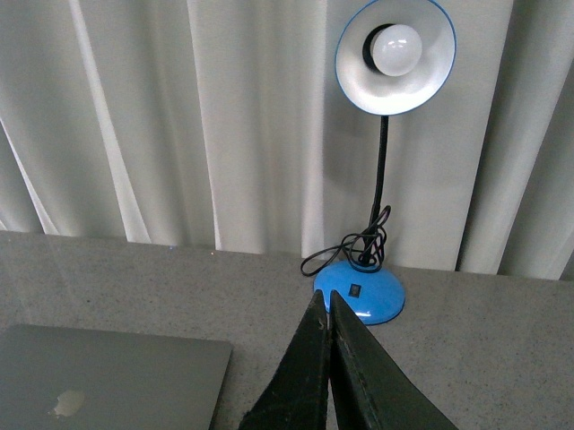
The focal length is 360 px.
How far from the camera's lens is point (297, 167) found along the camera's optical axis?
0.595 meters

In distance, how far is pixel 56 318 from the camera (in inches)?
20.25

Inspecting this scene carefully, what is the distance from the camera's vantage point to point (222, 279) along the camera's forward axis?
0.597 metres

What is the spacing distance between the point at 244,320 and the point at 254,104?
318 mm

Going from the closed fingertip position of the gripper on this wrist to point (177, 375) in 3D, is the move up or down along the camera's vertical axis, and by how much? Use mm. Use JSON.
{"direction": "down", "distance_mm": 164}

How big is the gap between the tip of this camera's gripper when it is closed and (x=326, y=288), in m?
0.460

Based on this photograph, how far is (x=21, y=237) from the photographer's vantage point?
70.4 cm

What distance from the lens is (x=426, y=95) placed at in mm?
365

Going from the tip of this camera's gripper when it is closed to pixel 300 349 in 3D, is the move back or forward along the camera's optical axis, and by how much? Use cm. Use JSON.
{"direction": "back", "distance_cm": 2.6}

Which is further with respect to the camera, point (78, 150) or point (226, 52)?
point (78, 150)

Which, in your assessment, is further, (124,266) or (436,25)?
(124,266)

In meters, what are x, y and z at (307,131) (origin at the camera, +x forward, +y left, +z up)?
(0.529, -0.029, 0.131)

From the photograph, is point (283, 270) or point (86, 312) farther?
point (283, 270)

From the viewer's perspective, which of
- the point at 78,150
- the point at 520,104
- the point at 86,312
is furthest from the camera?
the point at 78,150

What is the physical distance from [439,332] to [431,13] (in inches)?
15.66

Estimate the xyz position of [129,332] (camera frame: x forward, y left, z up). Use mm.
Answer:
(489, 217, -157)

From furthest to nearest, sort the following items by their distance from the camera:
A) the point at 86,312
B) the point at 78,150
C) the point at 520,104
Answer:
the point at 78,150 → the point at 86,312 → the point at 520,104

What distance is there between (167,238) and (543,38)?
0.650 metres

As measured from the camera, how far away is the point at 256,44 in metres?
0.495

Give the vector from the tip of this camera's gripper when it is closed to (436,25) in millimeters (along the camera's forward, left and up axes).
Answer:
(239, -135, 209)

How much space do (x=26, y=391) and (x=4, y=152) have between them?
0.448 meters

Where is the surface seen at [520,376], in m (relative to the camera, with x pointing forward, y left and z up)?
(0.437, -0.289, -0.195)

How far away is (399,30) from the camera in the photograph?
347mm

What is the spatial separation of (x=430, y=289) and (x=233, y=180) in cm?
36.6

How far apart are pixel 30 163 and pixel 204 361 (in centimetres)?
47.8

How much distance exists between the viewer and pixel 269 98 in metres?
0.547

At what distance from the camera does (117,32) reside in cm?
49.1
